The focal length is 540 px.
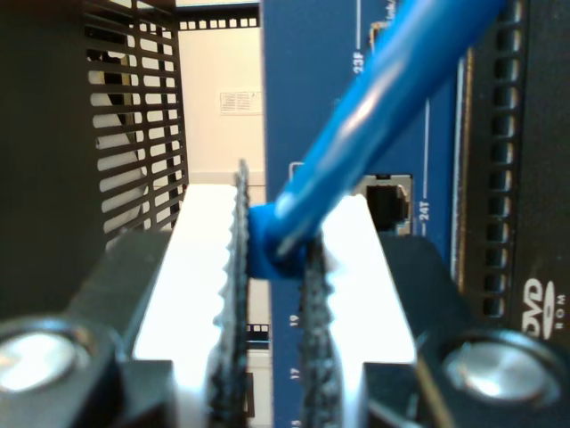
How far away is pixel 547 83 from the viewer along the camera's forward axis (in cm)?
11.1

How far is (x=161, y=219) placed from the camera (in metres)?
0.487

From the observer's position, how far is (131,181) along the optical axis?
41.7 cm

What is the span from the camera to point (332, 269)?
0.281 feet

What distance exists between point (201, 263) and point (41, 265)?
0.252 meters

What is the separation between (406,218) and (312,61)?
42 mm

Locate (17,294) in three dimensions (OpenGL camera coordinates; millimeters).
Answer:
(-143, -43, -286)

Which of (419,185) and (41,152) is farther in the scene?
(41,152)

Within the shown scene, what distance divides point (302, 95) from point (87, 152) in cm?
25.8

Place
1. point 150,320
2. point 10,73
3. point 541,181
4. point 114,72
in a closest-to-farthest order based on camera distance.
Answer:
point 150,320 → point 541,181 → point 10,73 → point 114,72

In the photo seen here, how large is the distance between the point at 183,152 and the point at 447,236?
43.6 centimetres

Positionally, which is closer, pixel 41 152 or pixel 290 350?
pixel 290 350

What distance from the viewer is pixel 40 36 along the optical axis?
295mm

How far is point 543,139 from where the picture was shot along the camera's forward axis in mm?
113

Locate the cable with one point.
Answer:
(384, 98)

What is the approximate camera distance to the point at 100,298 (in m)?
0.077

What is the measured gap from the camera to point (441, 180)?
12.4cm

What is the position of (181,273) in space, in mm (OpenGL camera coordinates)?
(-17, -9, -83)
